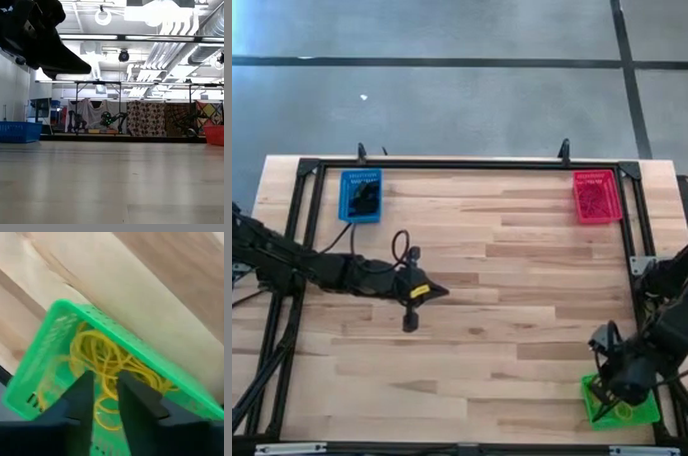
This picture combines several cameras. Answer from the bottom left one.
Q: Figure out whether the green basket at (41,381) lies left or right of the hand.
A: left
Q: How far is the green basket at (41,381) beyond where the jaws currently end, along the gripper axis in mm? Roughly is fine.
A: 82
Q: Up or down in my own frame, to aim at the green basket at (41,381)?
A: down
